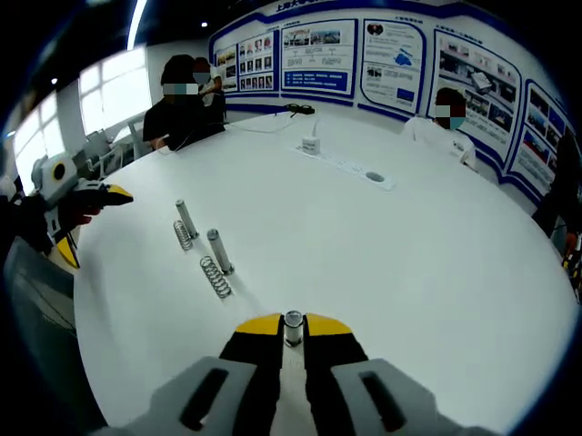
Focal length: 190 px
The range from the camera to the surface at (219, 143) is 0.528 m.
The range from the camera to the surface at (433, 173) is 0.428 m.
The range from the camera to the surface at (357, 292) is 0.181 m.
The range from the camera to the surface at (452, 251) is 0.218 m.
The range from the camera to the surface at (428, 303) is 0.163 m.
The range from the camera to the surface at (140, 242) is 0.221 m.
